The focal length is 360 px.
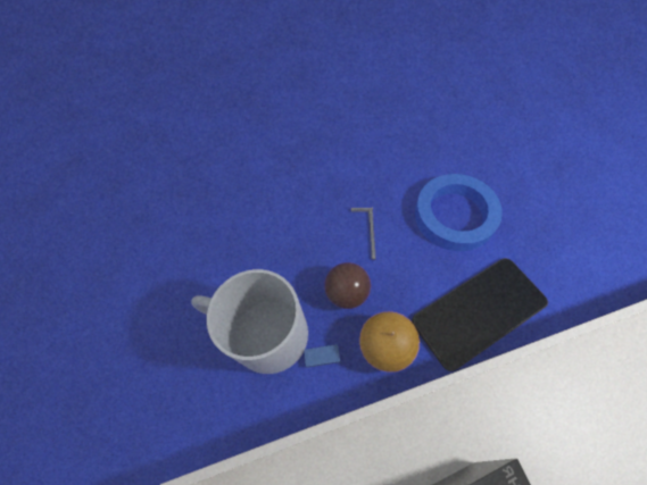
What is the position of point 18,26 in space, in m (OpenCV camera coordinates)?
(-0.637, -0.452, 0.769)

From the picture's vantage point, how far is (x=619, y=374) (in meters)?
0.396

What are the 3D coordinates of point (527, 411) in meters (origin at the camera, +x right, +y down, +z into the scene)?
(0.220, 0.183, 0.384)

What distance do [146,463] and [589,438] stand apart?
468mm

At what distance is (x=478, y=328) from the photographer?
42.2 centimetres

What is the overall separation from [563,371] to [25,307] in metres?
0.667

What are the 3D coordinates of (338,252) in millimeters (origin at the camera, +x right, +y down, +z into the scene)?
(20, 14, 487)

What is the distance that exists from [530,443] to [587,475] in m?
0.057

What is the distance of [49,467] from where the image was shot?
0.388 metres

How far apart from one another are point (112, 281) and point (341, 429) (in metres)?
0.353

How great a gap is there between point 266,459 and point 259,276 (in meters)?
0.193

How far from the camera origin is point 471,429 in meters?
0.379

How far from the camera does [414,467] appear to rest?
0.366 m

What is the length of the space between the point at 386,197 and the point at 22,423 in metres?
0.523

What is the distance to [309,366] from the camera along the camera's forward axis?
414 millimetres

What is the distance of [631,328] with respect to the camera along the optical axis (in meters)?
0.418

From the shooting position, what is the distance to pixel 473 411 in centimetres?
38.7

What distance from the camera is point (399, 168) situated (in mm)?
547
